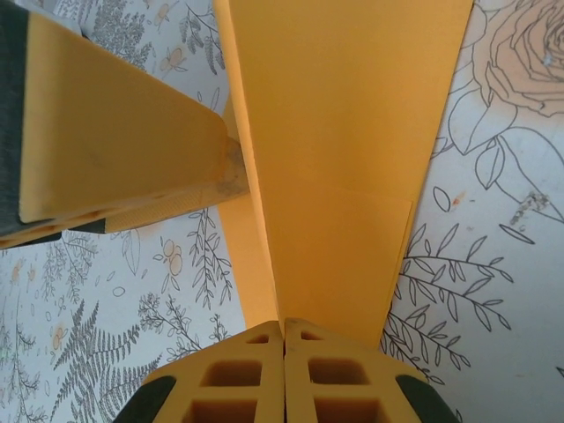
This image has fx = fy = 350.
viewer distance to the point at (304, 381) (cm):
6.3
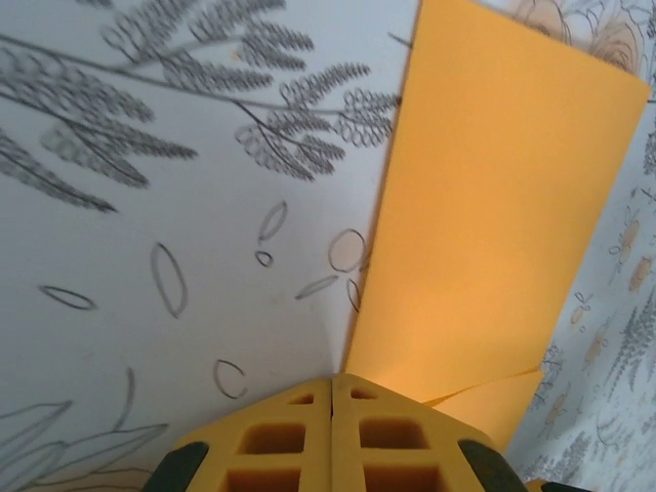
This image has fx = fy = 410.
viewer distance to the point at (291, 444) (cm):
7.3
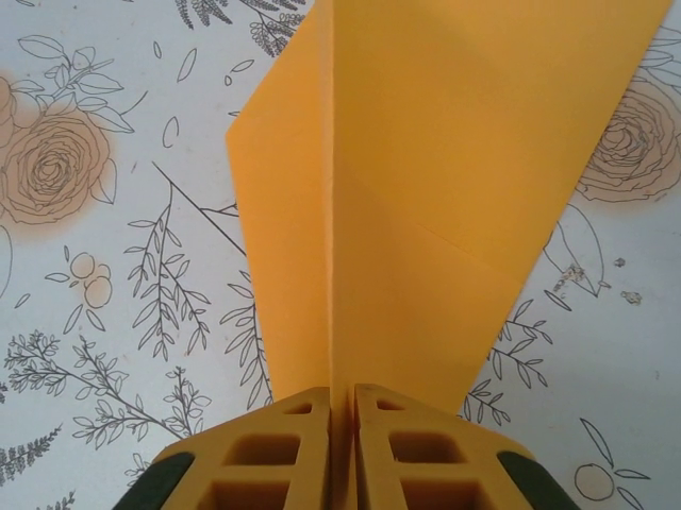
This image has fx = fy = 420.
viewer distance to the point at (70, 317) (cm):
12.5
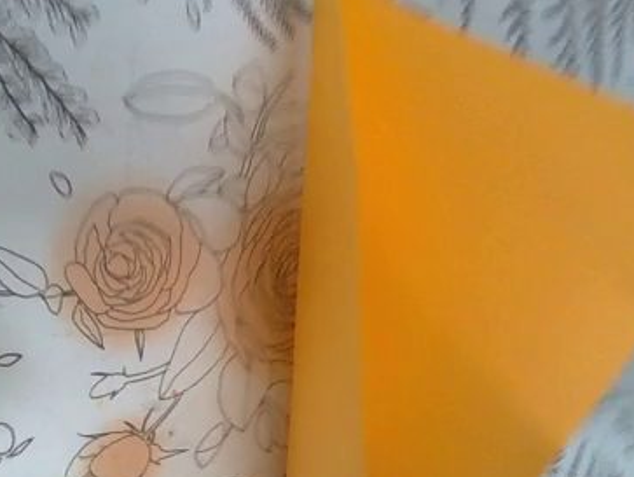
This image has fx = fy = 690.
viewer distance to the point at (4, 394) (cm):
10.5
